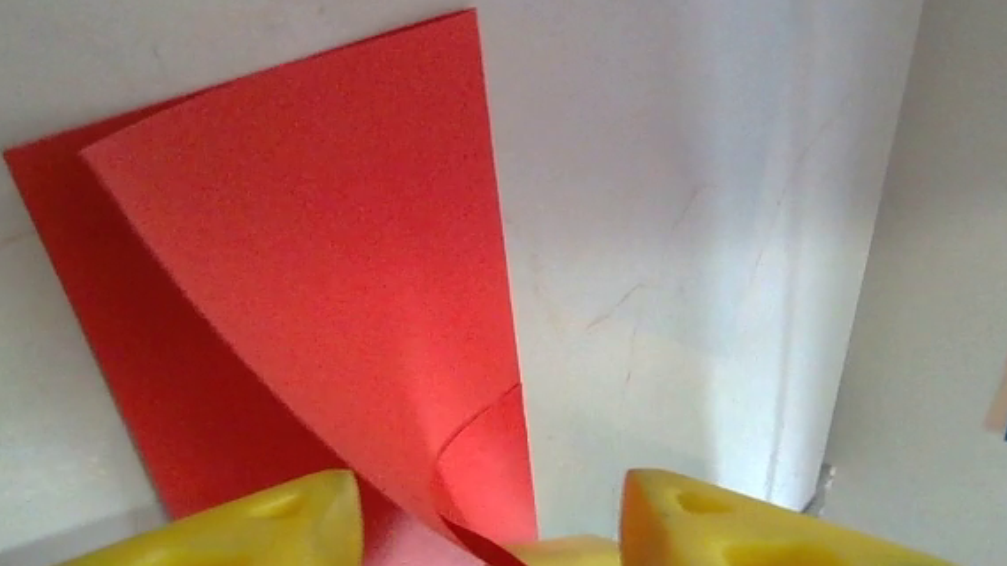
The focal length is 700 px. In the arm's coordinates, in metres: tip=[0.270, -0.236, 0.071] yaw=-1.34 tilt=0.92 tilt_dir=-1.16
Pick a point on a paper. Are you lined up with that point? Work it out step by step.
Paper: at (275, 246)
Going straight down, the gripper lands at: (246, 386)
Error right in the image ~ 0.009 m
Error up in the image ~ 0.025 m
Image right, in the arm's axes = (cos(yaw), sin(yaw)) = (cos(-1.34), sin(-1.34)) = (0.229, -0.973)
Image up, in the arm's axes = (-sin(yaw), cos(yaw)) = (0.973, 0.229)
Move = error right * image right + error up * image up = 0.009 * (0.229, -0.973) + 0.025 * (0.973, 0.229) = (0.026, -0.003) m
New position = tip + move = (0.270, -0.236) + (0.026, -0.003) = (0.296, -0.239) m
Distance to move = sqrt(0.026**2 + (-0.003)**2) = 0.026 m
Lined up (within 0.02 m)? 0.026 >= 0.02, so no
